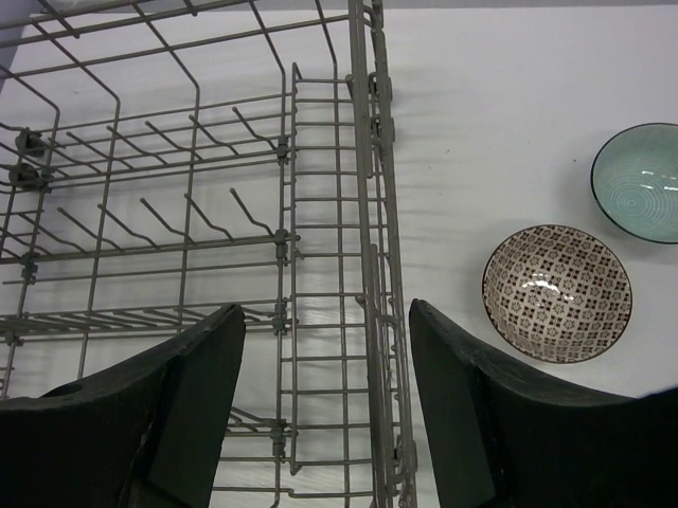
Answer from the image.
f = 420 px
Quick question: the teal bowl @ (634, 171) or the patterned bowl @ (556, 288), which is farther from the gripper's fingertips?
teal bowl
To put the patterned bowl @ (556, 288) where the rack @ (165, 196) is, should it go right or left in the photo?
left
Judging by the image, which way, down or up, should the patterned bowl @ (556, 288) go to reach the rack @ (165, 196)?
up
